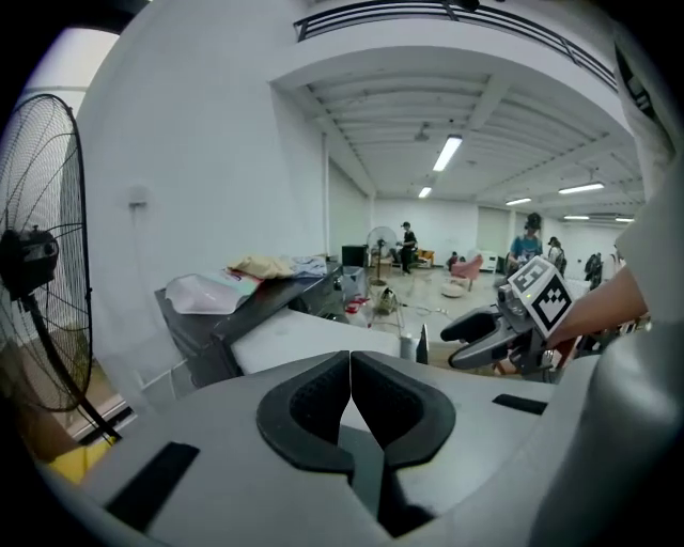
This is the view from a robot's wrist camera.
depth at the point at (408, 205)	4.955 metres
depth to the point at (413, 171)	3.397 metres
the point at (244, 246) depth from viewpoint	1.008 metres
viewer distance to the point at (491, 261)	4.450 metres
depth reading for the point at (478, 312)	0.234 metres
the point at (220, 202) camera distance	0.793 metres
